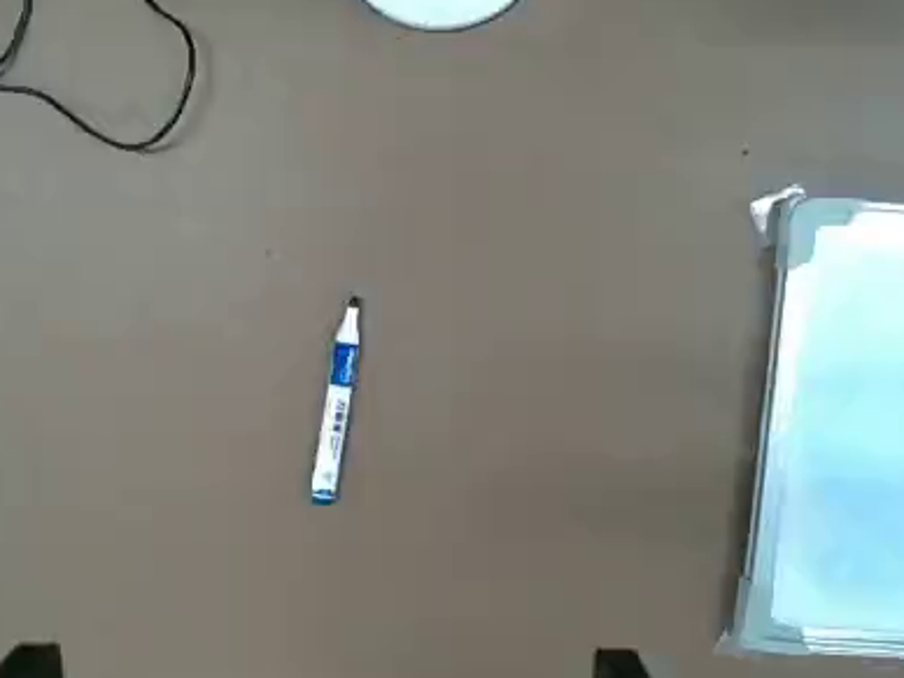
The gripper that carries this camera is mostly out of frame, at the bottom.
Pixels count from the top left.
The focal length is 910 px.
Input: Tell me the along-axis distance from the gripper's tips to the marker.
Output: Approx. 432 millimetres.
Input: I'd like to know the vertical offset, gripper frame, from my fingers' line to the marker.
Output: Up: 16 millimetres.
